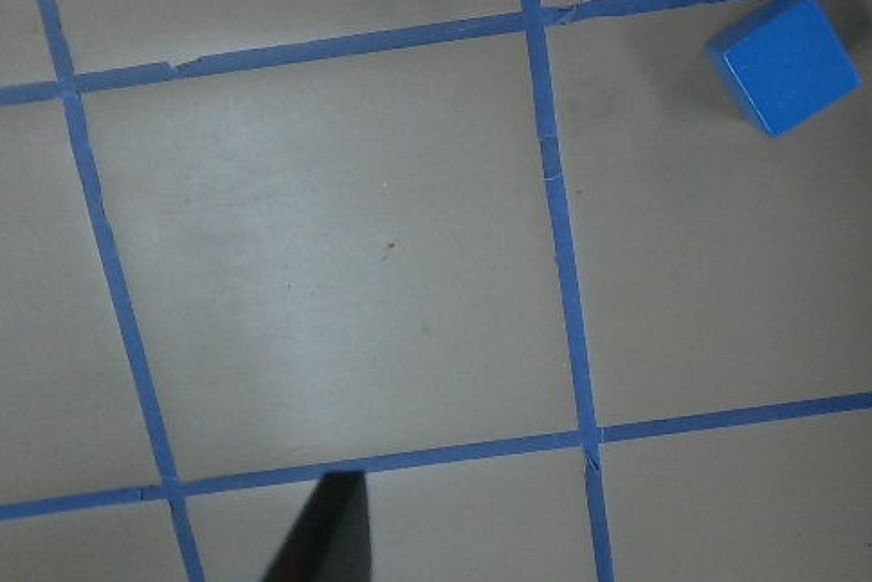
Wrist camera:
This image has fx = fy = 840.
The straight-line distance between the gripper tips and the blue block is 11 inches.
